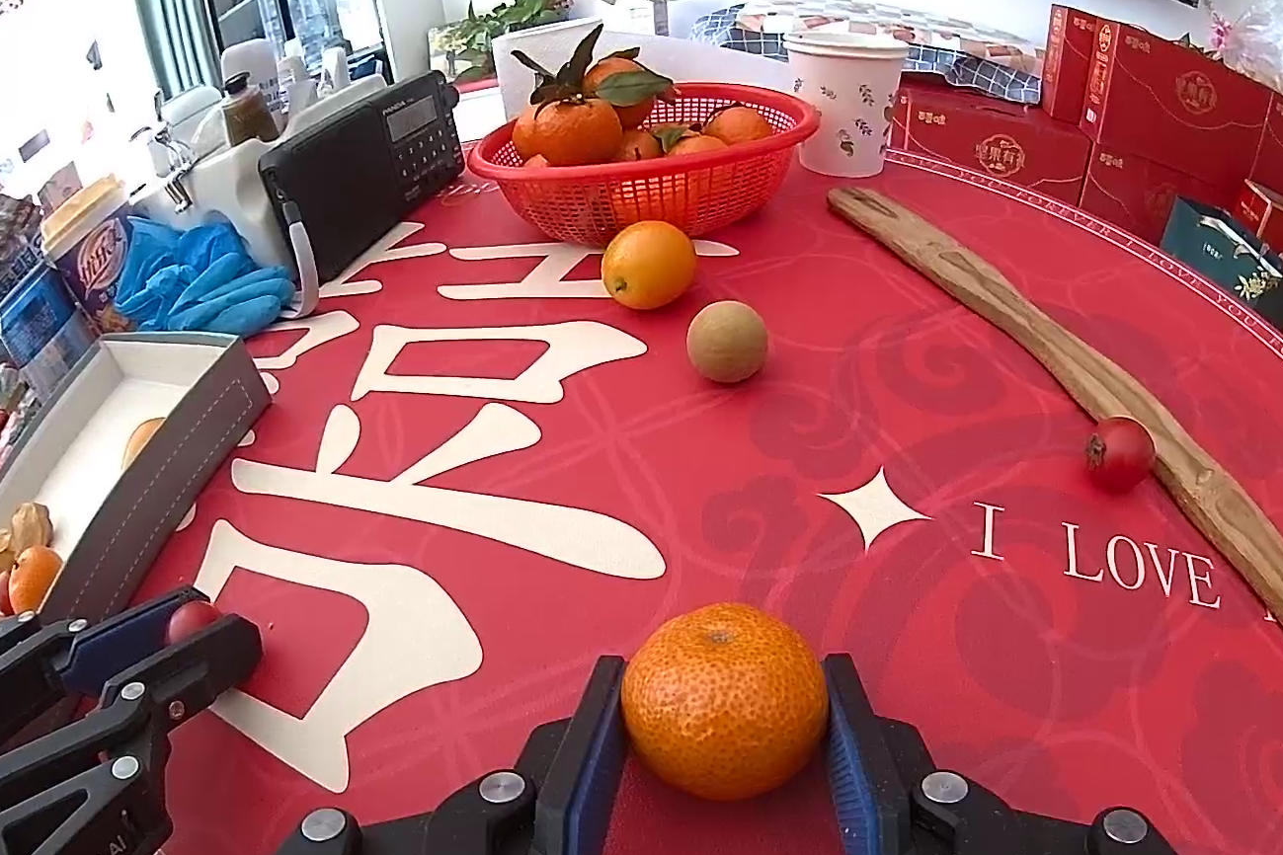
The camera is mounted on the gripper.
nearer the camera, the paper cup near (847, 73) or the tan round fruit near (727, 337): the tan round fruit
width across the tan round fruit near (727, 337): 2.4 cm
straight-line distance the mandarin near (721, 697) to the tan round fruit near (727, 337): 11.4 cm
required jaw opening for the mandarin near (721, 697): 3.4 cm
